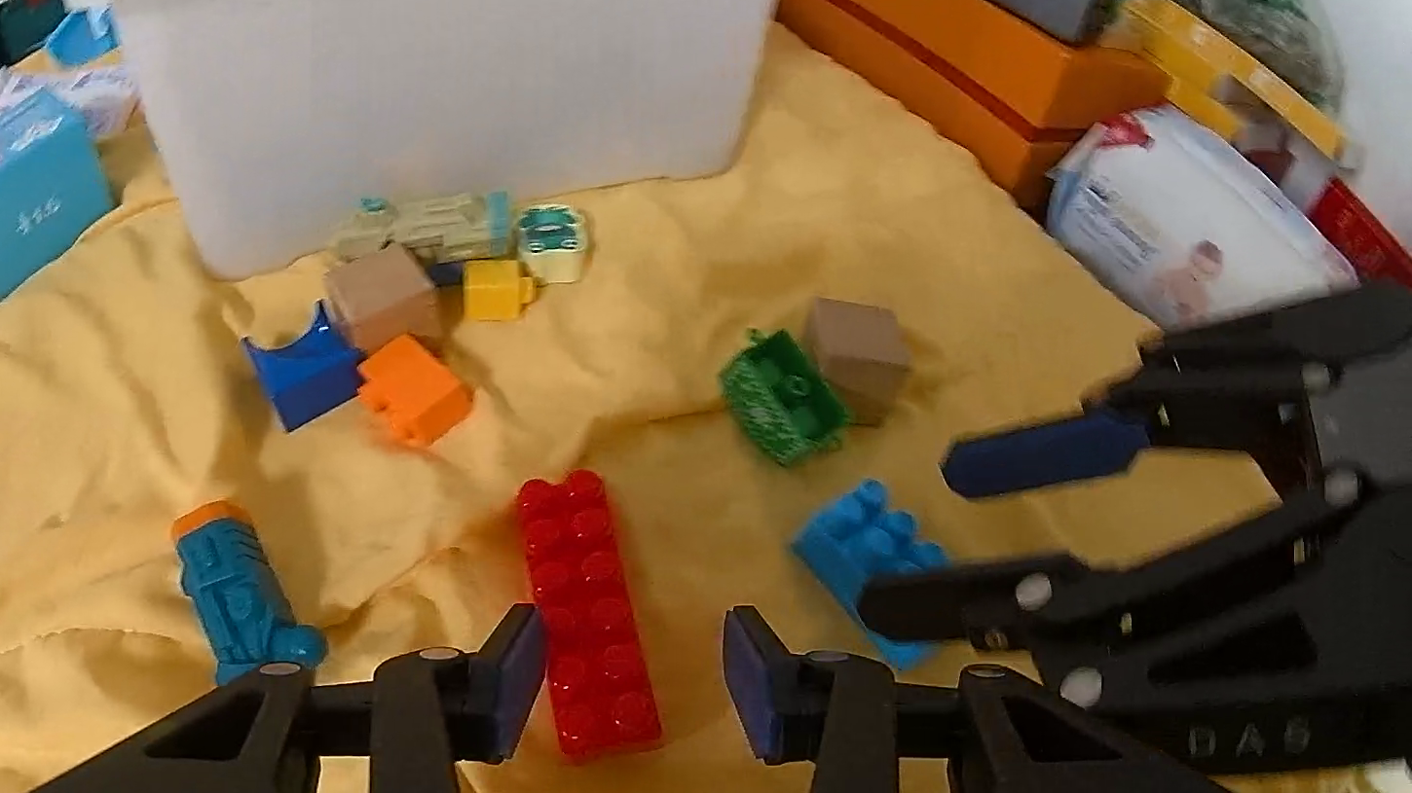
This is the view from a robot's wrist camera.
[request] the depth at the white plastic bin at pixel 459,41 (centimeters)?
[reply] Approximately 21.1 cm
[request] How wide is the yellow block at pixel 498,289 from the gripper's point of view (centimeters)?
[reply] Approximately 2.7 cm
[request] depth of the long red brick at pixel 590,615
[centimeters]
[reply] Approximately 16.7 cm
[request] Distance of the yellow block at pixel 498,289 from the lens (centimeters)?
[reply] Approximately 23.9 cm
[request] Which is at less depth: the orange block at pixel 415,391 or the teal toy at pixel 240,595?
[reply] The teal toy
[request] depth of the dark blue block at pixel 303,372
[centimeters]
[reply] Approximately 20.7 cm
